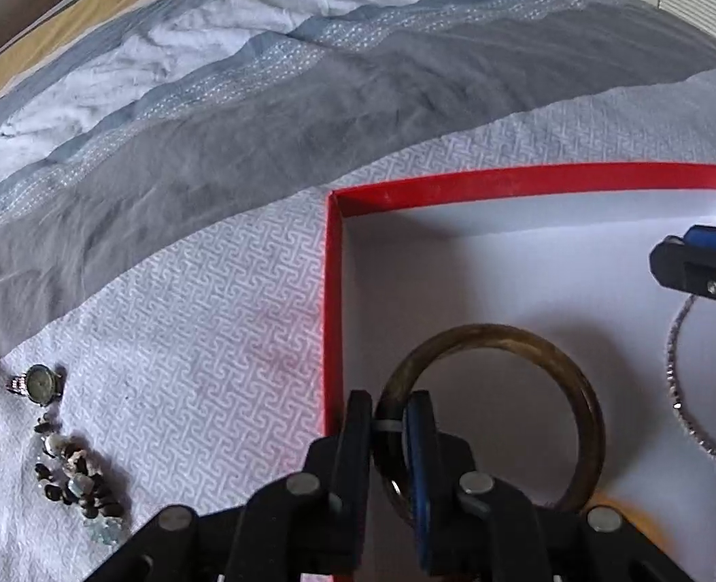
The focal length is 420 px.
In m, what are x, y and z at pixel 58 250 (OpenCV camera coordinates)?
(-0.217, -0.029, 0.244)

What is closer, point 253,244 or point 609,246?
point 609,246

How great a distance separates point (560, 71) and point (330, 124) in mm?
169

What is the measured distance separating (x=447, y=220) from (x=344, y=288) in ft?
0.175

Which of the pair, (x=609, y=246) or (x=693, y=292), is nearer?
(x=693, y=292)

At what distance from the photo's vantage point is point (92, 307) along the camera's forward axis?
207mm

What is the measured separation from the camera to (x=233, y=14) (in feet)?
1.513

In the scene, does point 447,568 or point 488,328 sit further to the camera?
point 488,328

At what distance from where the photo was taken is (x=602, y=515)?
2.39 inches

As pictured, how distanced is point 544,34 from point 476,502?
1.201ft

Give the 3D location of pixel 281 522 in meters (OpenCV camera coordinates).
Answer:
(-0.015, 0.041, 0.066)

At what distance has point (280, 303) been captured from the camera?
182mm

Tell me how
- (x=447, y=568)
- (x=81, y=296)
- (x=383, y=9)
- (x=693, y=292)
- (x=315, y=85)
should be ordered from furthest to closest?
(x=383, y=9) → (x=315, y=85) → (x=81, y=296) → (x=693, y=292) → (x=447, y=568)

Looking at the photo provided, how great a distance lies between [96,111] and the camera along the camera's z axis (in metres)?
0.375

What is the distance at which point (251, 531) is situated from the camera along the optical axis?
0.206ft

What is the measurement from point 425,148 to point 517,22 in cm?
21.9

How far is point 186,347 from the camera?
18.0 cm

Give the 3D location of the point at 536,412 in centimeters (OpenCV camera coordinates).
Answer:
(6.4, 4.4, 13.7)

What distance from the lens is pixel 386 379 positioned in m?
0.151

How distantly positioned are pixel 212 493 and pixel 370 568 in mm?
68

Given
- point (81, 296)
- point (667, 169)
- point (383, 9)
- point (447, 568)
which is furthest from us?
point (383, 9)

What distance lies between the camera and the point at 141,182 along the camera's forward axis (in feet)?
0.853
